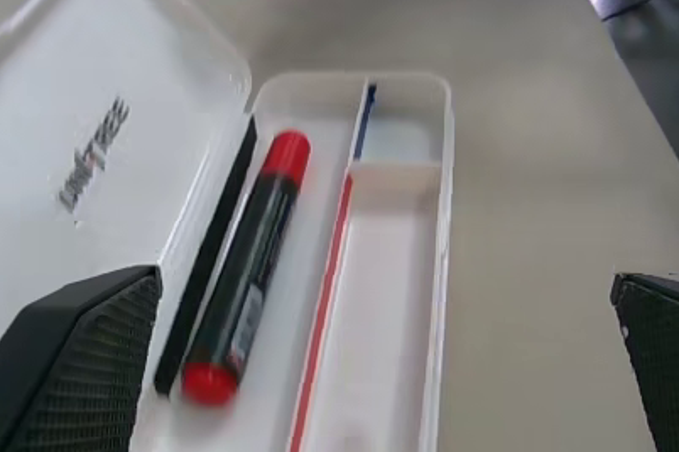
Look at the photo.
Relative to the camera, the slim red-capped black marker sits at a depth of 19 centimeters.
